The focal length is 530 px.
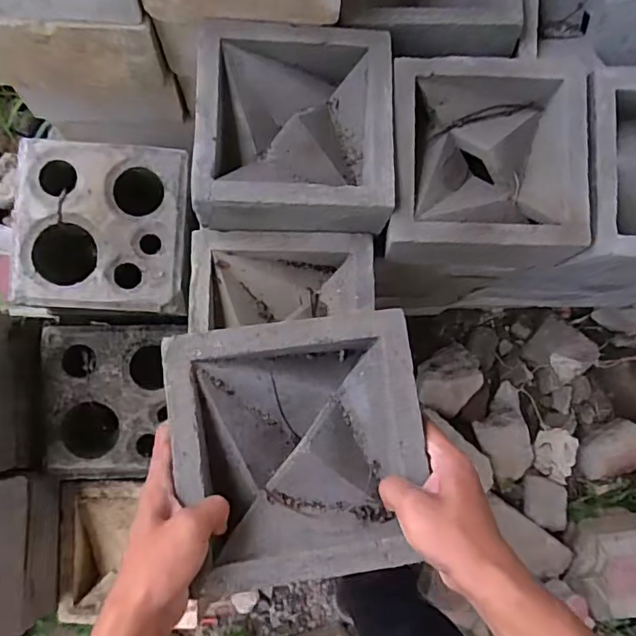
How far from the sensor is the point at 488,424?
1.09m

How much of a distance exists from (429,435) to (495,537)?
0.09 meters

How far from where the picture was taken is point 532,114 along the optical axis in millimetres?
598

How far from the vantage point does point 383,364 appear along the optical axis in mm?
442

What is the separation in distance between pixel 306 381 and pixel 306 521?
0.379 ft

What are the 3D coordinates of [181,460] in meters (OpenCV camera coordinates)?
(-0.105, 0.110, 0.412)

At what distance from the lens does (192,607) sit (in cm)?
75.1

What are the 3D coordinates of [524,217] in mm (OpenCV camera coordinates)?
(227, -111, 585)

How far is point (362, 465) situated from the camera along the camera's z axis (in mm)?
462

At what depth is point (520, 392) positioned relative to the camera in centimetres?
114.1

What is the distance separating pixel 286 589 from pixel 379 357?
832 millimetres

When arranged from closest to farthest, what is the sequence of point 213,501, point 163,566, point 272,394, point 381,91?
point 163,566 < point 213,501 < point 272,394 < point 381,91

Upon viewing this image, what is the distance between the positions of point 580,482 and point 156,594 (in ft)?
3.35

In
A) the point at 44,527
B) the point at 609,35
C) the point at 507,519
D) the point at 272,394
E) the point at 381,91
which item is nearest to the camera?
the point at 272,394

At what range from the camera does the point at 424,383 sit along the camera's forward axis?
109.1 cm

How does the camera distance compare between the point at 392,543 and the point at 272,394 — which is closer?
the point at 392,543

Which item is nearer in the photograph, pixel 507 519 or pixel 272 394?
pixel 272 394

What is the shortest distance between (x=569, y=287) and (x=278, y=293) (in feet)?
1.46

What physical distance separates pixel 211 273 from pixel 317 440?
9.36 inches

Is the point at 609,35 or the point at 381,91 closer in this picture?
the point at 381,91

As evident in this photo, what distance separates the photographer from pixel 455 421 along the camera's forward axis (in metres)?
1.11

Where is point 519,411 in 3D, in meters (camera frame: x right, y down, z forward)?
(0.426, 0.197, 1.127)

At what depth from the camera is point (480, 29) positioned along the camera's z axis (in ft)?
1.89
